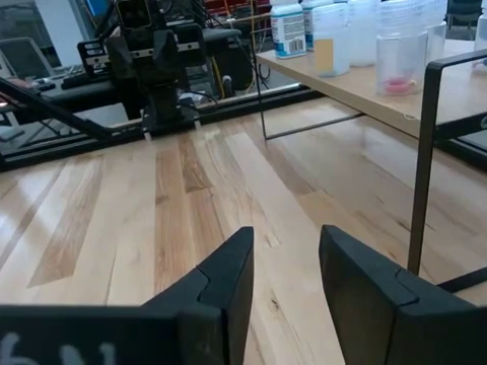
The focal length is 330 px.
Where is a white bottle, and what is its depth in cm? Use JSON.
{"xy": [287, 18], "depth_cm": 43.1}
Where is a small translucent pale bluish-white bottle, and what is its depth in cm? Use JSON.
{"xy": [368, 33], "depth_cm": 33.4}
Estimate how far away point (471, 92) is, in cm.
22.5
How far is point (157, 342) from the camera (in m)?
0.036
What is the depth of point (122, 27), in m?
0.506
